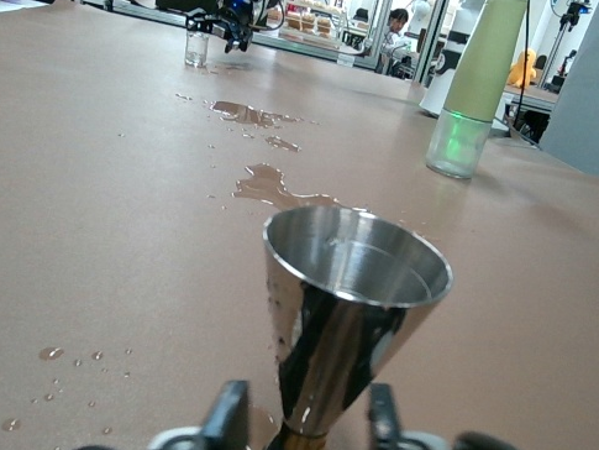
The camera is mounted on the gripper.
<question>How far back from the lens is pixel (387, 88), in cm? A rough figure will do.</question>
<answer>141 cm</answer>
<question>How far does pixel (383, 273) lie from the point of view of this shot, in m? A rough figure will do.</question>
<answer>0.13 m</answer>
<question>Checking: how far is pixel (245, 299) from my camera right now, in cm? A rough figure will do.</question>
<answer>30 cm</answer>
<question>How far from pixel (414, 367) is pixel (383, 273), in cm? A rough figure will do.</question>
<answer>16 cm</answer>
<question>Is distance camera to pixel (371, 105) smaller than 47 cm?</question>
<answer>no</answer>
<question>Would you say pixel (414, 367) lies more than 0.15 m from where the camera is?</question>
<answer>yes</answer>
